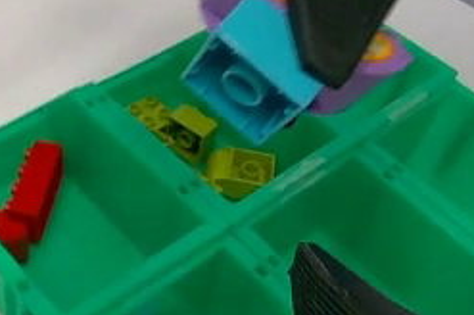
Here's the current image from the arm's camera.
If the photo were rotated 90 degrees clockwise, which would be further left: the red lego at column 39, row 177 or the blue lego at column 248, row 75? The red lego
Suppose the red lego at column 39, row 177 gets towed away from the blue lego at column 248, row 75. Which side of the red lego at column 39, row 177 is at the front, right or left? Left
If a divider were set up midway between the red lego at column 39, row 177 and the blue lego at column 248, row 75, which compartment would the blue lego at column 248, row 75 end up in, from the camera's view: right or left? Right
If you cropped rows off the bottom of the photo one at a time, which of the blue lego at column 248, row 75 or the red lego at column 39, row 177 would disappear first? The red lego
